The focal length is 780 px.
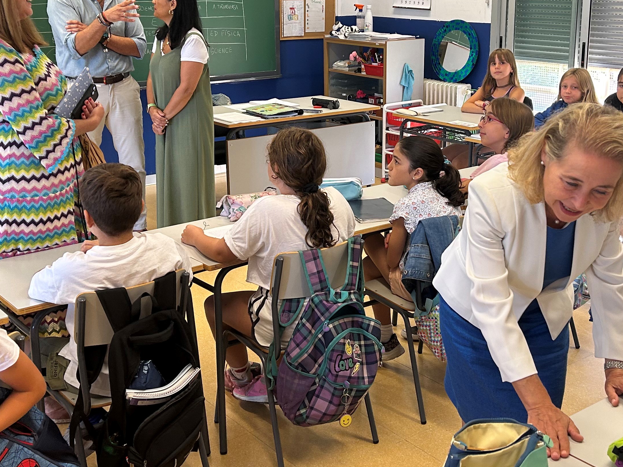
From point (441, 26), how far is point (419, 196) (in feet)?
13.6

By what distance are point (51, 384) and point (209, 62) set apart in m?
4.33

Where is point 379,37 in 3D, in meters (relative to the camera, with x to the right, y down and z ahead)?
(0.60, -1.74, 6.83)

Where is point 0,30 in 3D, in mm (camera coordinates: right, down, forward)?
(-1035, -681, 2662)

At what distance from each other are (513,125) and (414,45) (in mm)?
3451

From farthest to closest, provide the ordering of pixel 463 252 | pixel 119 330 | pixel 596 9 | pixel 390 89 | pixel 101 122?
pixel 390 89 → pixel 596 9 → pixel 101 122 → pixel 119 330 → pixel 463 252

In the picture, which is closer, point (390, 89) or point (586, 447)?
point (586, 447)

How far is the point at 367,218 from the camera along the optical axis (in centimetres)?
328

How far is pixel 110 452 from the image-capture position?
235 cm

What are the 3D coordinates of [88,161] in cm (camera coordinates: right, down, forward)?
(-86, -28, 310)

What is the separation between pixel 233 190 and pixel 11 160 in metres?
2.88

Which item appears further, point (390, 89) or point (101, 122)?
point (390, 89)

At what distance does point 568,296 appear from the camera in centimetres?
190

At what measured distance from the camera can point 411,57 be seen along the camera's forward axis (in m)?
6.87

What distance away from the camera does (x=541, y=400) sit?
64.6 inches

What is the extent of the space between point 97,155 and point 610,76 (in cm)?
425

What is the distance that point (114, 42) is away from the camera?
4.67 metres

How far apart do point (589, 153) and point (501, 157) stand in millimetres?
2053

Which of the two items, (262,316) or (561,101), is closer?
(262,316)

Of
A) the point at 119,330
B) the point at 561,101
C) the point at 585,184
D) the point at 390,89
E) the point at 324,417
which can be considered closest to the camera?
the point at 585,184

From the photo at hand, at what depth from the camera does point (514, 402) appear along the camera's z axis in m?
1.87

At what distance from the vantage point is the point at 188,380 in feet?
7.83

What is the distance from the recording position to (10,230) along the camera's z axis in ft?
9.32
